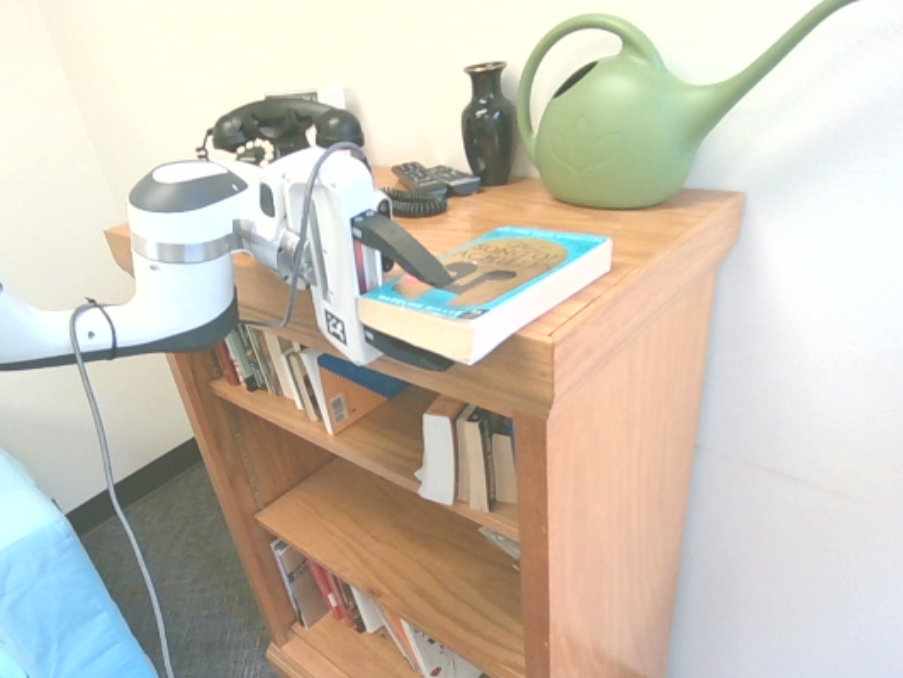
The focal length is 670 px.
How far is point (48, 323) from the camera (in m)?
0.587
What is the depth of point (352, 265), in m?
0.573
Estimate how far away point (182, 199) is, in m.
0.587
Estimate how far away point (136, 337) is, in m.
0.635
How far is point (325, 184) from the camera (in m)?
0.525
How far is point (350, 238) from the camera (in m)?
0.556
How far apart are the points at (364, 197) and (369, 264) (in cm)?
6.8
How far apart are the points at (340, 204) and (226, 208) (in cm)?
14.1
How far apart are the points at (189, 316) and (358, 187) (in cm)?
22.0
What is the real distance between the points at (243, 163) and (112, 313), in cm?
20.2
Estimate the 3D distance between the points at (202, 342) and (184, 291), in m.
0.058
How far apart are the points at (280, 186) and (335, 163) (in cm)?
6.1
